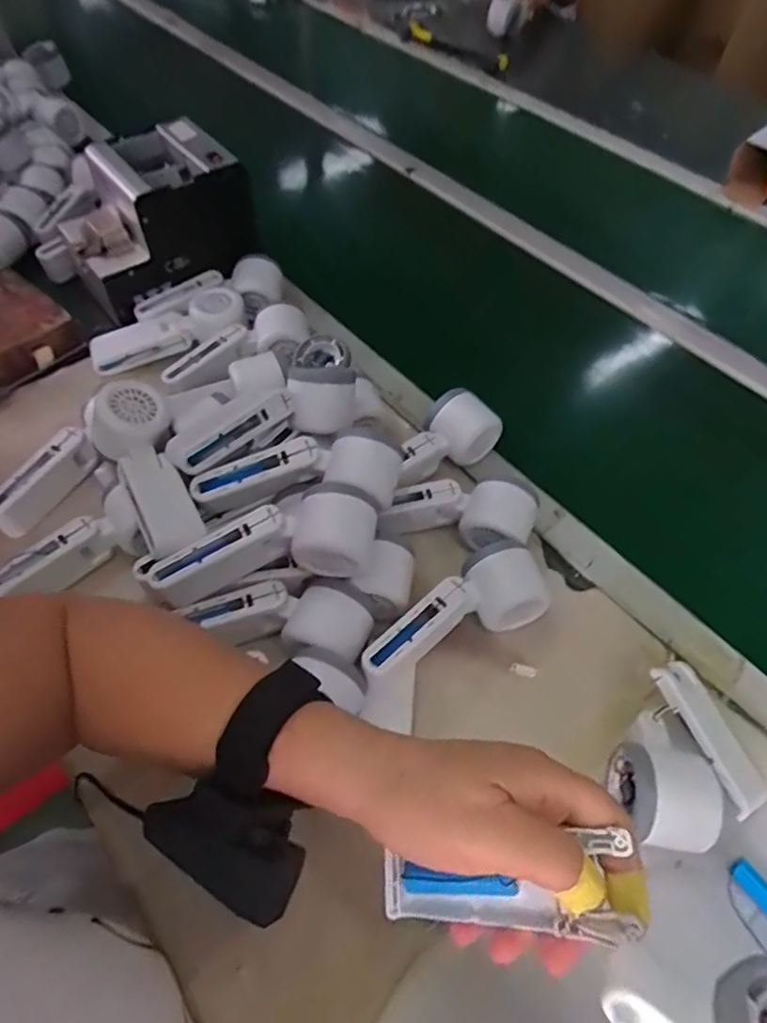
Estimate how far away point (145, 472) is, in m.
0.448
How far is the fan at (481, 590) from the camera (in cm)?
46.8
